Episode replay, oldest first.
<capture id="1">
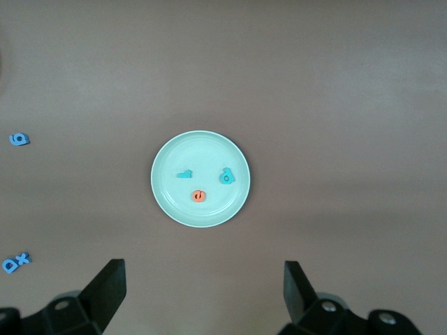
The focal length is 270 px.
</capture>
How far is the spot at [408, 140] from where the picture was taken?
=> 54.2 cm from the camera.
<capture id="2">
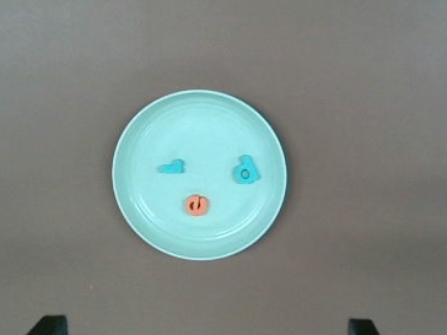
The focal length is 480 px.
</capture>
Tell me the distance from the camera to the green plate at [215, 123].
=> Approximately 54.8 cm.
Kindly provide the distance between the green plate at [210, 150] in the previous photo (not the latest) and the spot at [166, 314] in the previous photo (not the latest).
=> Estimated: 39.6 cm.
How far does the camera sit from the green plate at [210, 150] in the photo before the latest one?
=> Maybe 54.8 cm.
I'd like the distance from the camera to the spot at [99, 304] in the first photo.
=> 11.8 cm from the camera.
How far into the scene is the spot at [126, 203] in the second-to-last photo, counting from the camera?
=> 57.9 cm from the camera.
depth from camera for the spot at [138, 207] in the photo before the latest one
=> That's 57.9 cm.
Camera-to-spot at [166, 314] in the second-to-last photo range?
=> About 62.1 cm from the camera.
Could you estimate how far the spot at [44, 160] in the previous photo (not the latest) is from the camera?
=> It's roughly 56.7 cm from the lens.
